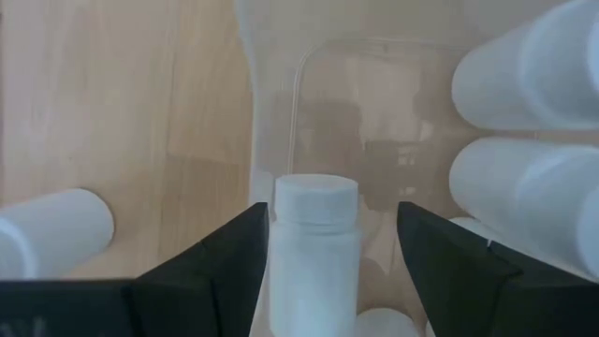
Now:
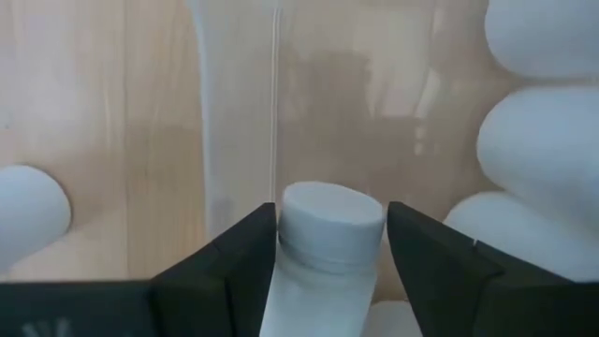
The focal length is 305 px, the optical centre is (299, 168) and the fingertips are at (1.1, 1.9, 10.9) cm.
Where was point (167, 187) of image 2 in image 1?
[195, 208]
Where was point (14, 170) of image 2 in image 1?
[71, 192]
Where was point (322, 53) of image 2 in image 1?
[325, 101]
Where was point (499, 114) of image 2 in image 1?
[466, 154]
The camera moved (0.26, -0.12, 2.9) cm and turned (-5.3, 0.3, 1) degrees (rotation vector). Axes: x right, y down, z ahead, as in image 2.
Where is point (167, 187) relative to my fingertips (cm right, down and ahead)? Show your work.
In image 1: (195, 208)
Lens distortion: small
Without the rotation = (195, 208) rotated by (5.3, -0.3, -1) degrees = (195, 181)
Shift in x = 195 - 167 = 28 px
Pixels from centre = 195 - 299 = -104 px
Depth = (focal length * move right - pixels from centre * move ahead) / shift = (305 * 0.26 - (-104) * 2.9) / 28 = (79.3 - (-301.6)) / 28 = 380.9 / 28 = 13.6 cm
Right of the camera = (x - centre x) * depth / focal length = (167 - 299) * 13.6 / 305 = -5.9 cm
Down from the camera = (y - centre y) * depth / focal length = (187 - 168) * 13.6 / 305 = 0.8 cm
Offset = (right, down, depth) - fingertips = (-5.9, 0.8, 13.6) - (1.1, 1.9, 10.9) = (-7.0, -1.1, 2.7) cm
If I closed now, would that point be between the fingertips? no
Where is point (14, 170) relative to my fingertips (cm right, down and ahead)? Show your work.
In image 1: (71, 192)
Lens distortion: small
Without the rotation = (71, 192) rotated by (5.3, -0.3, -1) degrees = (70, 168)
Shift in x = 70 - 14 = 56 px
Pixels from centre = 70 - 299 = -229 px
Depth = (focal length * move right - pixels from centre * move ahead) / shift = (305 * 0.26 - (-229) * 2.9) / 56 = (79.3 - (-664.1)) / 56 = 743.4 / 56 = 13.3 cm
Right of the camera ≈ -12.6 cm
Down from the camera ≈ 0.1 cm
Offset = (right, down, depth) - fingertips = (-12.6, 0.1, 13.3) - (1.1, 1.9, 10.9) = (-13.7, -1.8, 2.4) cm
If I closed now, would that point be between the fingertips? no
